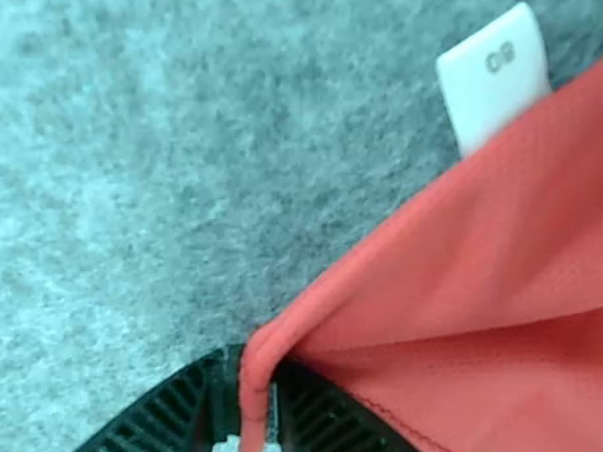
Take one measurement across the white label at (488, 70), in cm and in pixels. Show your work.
True span ≈ 1.4 cm
Edges: (467, 38), (518, 115)
Span in pixels = √((518 − 467)² + (115 − 38)²) = 92 px
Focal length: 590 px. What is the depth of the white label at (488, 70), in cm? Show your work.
Distance = focal length × true span ÷ span in pixels = 590 × 1.4 ÷ 92 = 9.0 cm
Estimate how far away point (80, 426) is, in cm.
12.5
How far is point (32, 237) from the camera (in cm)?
10.5
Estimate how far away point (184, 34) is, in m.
0.090
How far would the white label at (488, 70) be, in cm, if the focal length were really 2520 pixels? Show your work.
Distance = focal length × true span ÷ span in pixels = 2520 × 1.4 ÷ 92 = 38.3 cm
